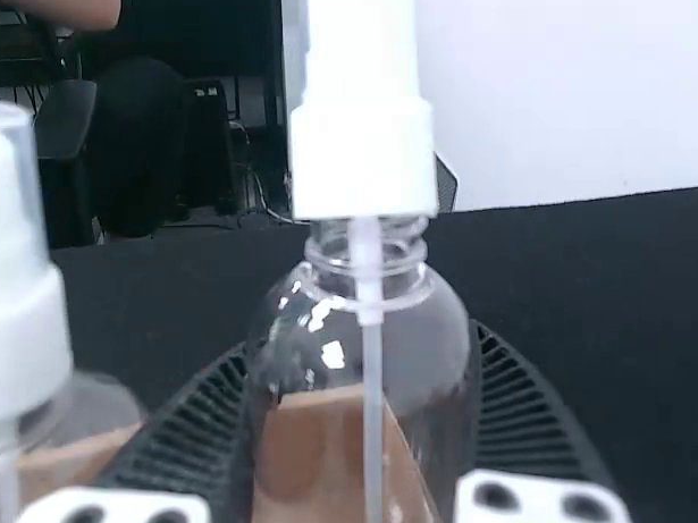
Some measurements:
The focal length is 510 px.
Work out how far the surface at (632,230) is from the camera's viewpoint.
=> It's about 0.322 m away.
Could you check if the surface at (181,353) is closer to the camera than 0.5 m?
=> yep
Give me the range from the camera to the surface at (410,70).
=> It's roughly 0.098 m from the lens.
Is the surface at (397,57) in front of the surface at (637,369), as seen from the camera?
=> yep
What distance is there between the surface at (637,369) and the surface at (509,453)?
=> It's about 0.184 m.
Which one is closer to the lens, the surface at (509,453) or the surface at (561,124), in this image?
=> Going with the surface at (509,453).
